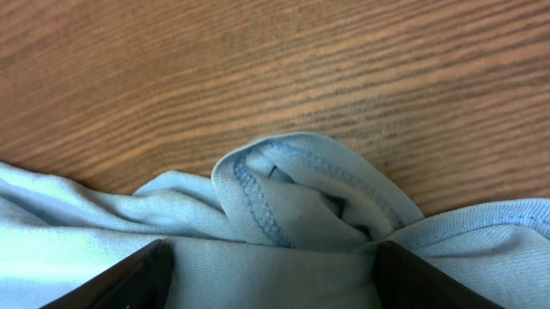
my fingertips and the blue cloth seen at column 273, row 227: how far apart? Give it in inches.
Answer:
roughly 0.5 inches
